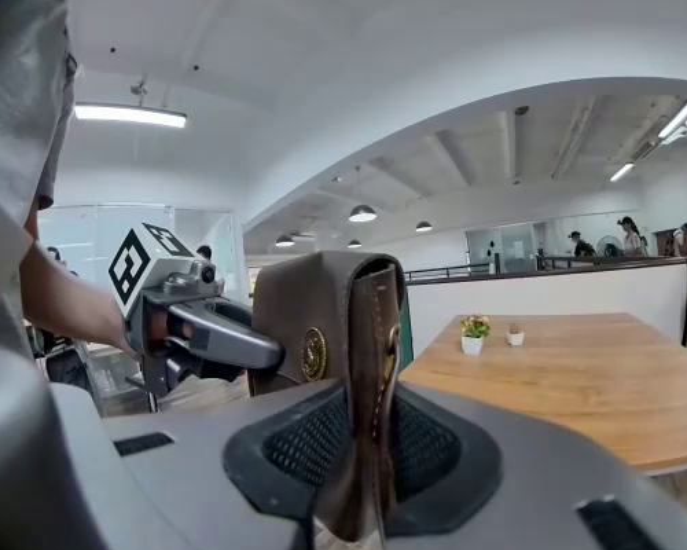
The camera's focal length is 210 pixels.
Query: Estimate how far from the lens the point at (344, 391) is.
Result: About 0.3 ft from the camera.
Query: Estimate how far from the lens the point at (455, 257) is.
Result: About 19.3 ft from the camera.
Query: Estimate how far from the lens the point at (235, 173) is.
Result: About 10.9 ft from the camera.
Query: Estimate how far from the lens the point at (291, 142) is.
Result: About 7.9 ft from the camera.
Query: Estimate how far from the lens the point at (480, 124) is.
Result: About 9.5 ft from the camera.
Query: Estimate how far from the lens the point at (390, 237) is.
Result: About 22.0 ft from the camera.
